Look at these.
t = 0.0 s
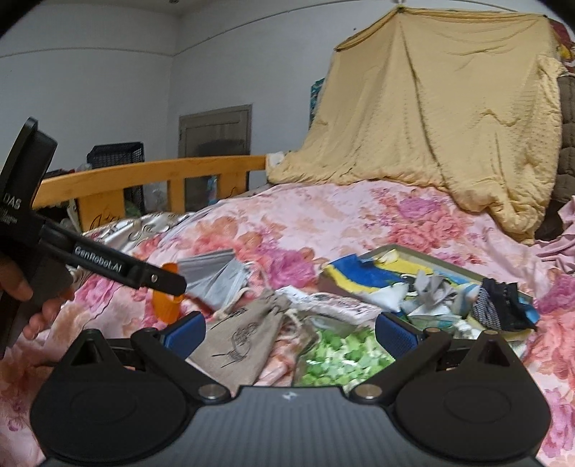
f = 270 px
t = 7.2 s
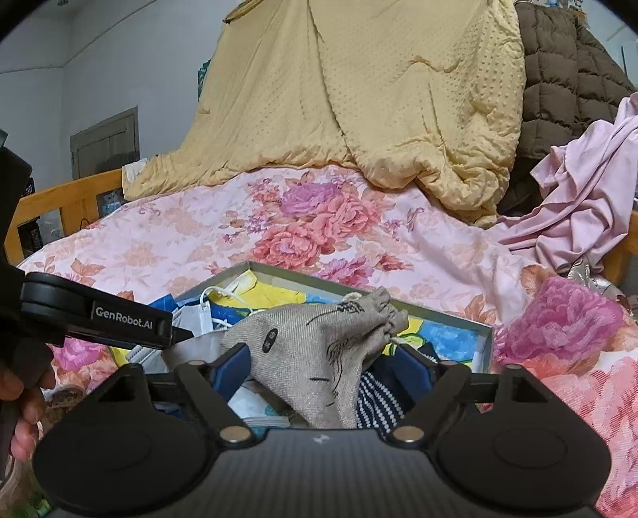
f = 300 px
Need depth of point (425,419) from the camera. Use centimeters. 6.1 cm
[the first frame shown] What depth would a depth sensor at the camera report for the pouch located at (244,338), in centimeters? 27.5 cm
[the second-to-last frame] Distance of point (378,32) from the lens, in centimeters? 103.5 cm
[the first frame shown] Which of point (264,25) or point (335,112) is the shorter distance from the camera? Point (335,112)
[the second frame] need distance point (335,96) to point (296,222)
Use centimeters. 46.7 cm
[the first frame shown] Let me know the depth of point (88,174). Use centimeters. 45.9 cm
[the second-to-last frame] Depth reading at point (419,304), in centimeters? 35.2 cm
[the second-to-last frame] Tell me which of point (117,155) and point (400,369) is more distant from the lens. Point (117,155)
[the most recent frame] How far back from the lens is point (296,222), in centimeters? 58.7 cm
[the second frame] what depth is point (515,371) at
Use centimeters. 7.8 cm
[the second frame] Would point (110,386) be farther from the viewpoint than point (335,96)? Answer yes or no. No
